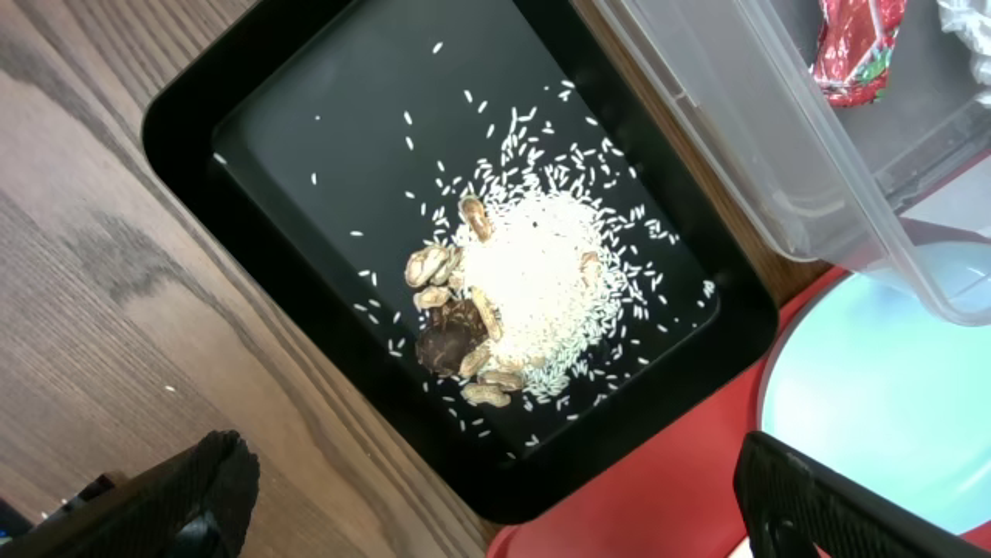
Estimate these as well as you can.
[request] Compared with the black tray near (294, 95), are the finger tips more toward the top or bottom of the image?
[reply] bottom
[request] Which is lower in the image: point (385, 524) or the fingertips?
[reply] point (385, 524)
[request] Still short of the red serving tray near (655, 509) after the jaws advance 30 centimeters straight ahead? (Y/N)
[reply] N
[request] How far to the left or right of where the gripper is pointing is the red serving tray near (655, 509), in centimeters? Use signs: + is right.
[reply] 10.0
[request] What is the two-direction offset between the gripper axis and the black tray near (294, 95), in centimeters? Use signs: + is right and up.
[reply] -10.1, 4.6
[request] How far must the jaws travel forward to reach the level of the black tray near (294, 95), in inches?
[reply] 7.7
